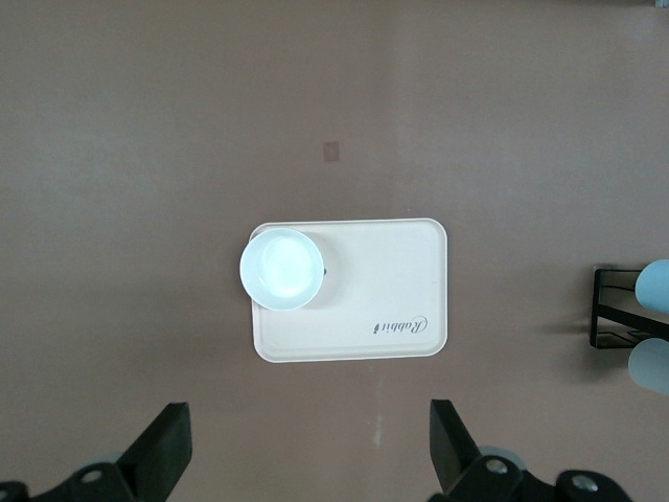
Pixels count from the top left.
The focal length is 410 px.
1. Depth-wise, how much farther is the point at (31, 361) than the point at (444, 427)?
0.502 m behind.
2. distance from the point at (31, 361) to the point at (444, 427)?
My estimate is 0.727 m.
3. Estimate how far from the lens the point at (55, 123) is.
0.598 m or so.
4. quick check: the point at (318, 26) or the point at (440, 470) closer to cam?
The point at (440, 470) is the nearer one.
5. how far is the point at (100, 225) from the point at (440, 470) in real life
Straight line: 0.634 m.
